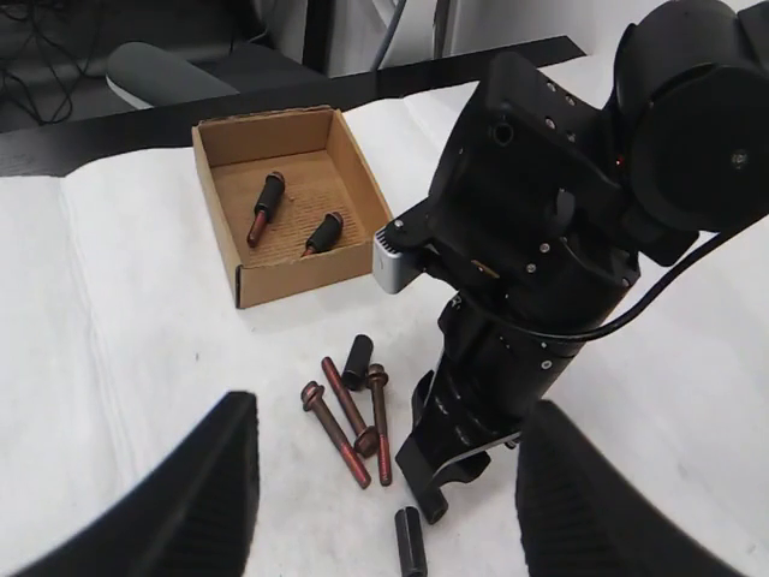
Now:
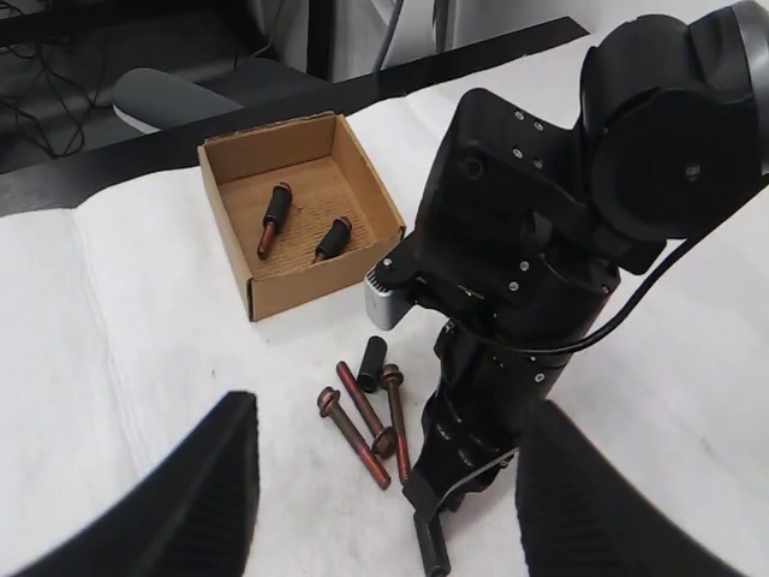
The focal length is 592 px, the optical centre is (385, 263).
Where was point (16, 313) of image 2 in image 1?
out of view
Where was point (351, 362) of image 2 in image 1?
[336, 358]
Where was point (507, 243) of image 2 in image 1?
moved
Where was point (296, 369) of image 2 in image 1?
[280, 361]
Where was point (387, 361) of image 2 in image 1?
[372, 360]
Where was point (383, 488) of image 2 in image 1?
[363, 487]
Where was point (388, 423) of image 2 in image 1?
[371, 423]
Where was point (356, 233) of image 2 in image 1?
[347, 230]
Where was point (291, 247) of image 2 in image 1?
[281, 237]
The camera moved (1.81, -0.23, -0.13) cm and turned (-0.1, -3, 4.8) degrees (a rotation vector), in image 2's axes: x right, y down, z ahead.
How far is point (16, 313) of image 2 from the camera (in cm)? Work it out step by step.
Same point in image 1: out of view, so can't triangulate
Depth ≈ 42.9 cm
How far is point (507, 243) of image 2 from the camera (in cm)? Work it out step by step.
Same point in image 1: it moved, so can't triangulate
Depth ≈ 25.3 cm
